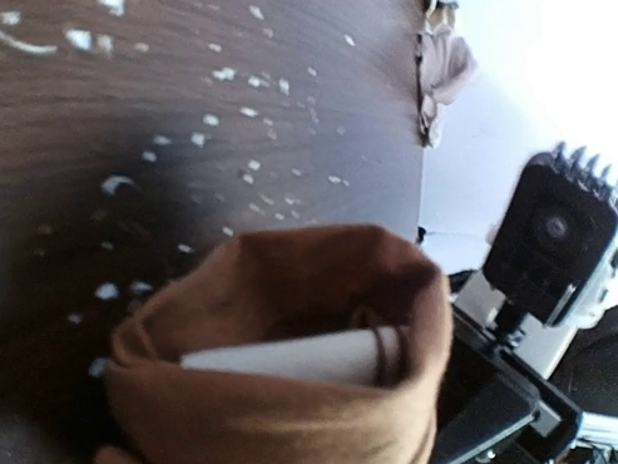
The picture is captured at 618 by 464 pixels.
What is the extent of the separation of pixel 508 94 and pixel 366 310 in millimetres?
574

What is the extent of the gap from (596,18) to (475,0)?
18.4 cm

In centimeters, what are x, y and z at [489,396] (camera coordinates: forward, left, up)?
(12.1, -5.9, -5.3)

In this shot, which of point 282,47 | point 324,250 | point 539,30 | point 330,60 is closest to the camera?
point 324,250

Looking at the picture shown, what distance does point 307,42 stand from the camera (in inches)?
5.20

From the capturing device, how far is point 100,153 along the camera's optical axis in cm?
6.0

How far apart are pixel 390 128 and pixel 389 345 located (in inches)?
9.54

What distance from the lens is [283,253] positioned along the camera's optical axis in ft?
0.26

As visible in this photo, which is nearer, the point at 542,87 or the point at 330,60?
the point at 330,60

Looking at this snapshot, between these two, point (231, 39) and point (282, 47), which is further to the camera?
point (282, 47)

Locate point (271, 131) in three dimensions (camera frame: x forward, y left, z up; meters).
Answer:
(0.115, 0.010, 0.028)

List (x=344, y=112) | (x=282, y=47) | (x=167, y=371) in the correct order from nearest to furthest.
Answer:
(x=167, y=371) < (x=282, y=47) < (x=344, y=112)

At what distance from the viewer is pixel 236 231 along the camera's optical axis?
0.337 feet

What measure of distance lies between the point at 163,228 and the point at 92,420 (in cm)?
3.8

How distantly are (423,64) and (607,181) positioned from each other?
1.165ft

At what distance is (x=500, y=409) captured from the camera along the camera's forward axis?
0.384 ft

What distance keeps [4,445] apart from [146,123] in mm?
57

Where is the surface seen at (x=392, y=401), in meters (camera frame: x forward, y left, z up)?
(0.054, -0.012, -0.023)

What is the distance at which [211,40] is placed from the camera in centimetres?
8.3

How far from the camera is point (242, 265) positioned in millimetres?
79

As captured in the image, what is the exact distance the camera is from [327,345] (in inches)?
2.51

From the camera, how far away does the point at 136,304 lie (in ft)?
0.23

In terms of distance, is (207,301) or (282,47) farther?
(282,47)
